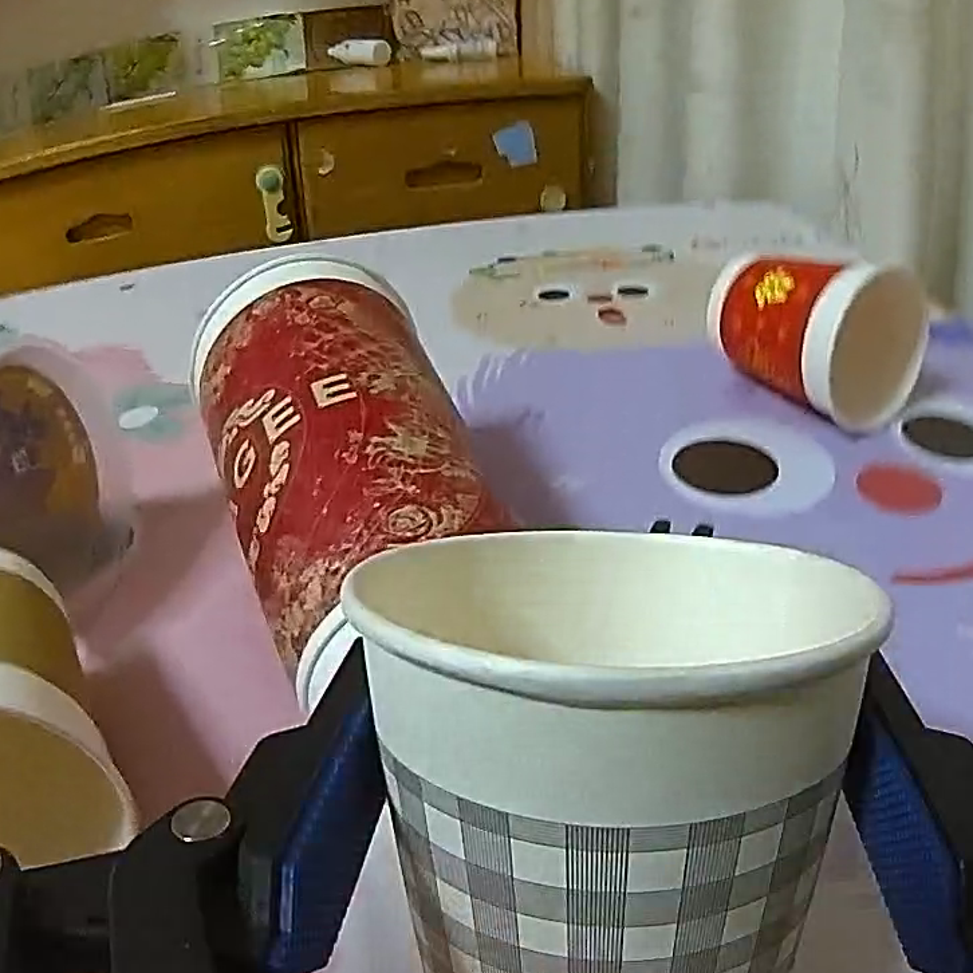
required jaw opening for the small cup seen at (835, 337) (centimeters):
6
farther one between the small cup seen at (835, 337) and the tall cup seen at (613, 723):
small cup
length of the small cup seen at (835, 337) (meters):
0.10
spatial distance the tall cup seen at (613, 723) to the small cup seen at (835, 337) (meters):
0.28
